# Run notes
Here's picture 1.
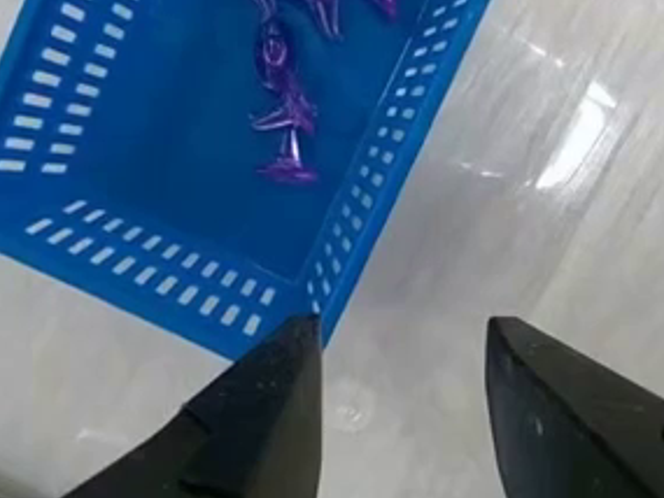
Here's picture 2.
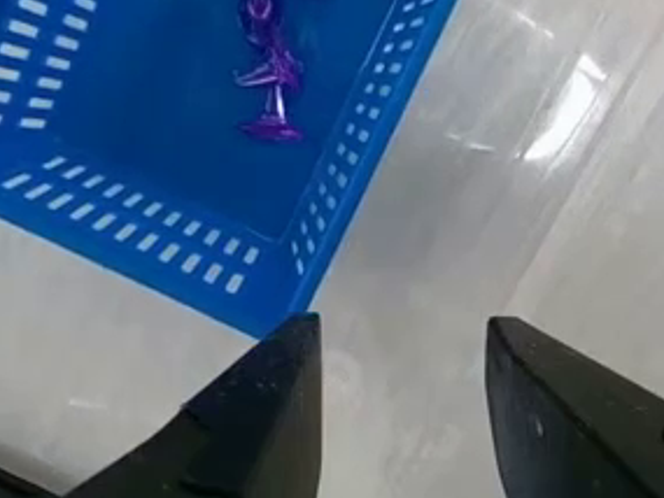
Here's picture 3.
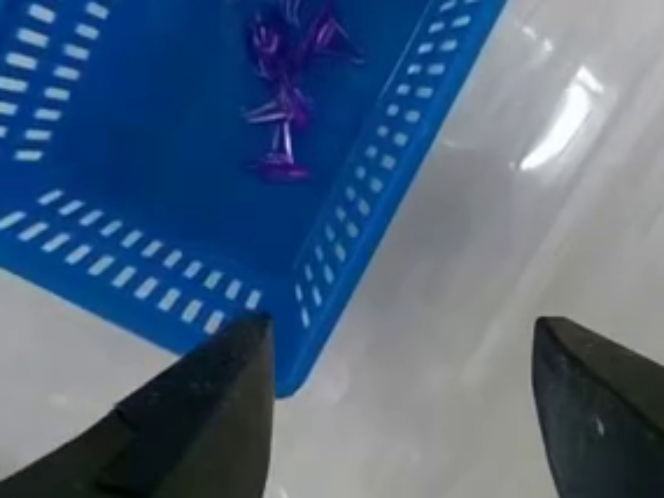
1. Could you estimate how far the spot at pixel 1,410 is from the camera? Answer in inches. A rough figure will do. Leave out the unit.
10
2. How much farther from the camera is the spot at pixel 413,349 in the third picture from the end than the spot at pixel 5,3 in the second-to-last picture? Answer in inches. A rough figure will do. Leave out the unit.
3
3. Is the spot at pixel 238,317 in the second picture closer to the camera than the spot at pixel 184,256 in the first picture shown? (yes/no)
Yes.
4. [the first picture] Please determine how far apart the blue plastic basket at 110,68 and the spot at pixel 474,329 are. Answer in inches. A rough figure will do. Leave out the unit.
6
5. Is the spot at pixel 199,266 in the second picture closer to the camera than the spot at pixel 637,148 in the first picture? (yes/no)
Yes.
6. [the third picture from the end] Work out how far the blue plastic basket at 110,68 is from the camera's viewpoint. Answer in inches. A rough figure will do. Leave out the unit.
10
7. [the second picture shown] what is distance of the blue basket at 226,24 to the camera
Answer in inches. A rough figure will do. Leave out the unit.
10
